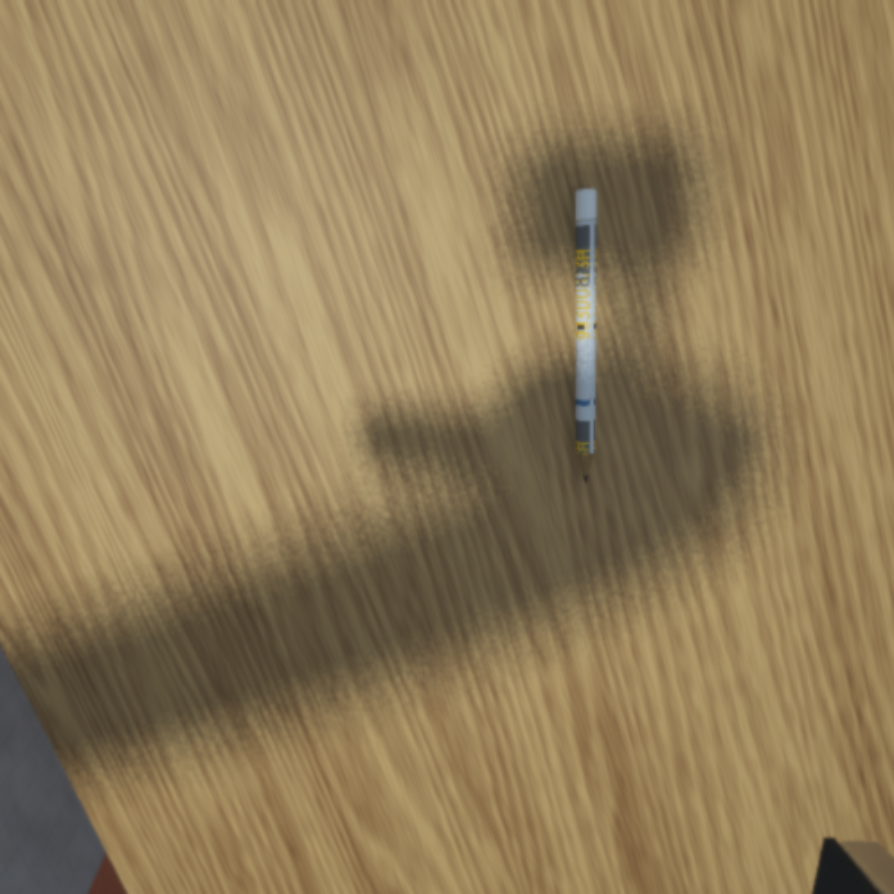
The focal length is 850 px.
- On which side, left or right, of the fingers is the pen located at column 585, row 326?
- Right
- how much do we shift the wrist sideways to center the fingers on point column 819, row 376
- 194mm to the right
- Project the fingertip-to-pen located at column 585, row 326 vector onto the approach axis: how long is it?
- Approximately 263mm
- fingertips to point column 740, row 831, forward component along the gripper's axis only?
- Approximately 268mm
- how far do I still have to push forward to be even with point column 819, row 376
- Approximately 267mm
